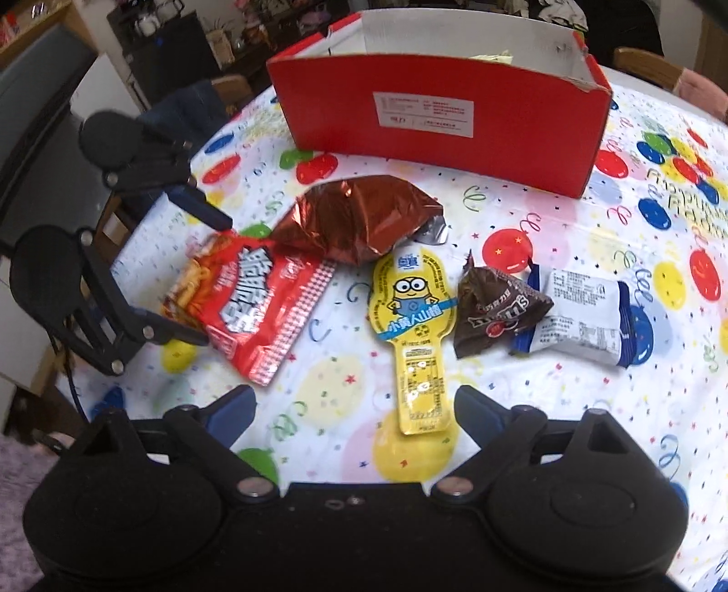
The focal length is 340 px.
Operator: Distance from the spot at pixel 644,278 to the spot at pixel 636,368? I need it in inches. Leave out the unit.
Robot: 3.0
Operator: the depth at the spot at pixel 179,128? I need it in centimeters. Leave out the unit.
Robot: 49.3
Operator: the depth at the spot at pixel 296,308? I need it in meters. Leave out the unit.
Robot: 0.215
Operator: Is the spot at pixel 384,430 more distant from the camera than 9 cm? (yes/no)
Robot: Yes
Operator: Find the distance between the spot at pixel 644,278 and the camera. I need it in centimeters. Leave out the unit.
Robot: 18.6
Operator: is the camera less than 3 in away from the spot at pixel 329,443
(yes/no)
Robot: No
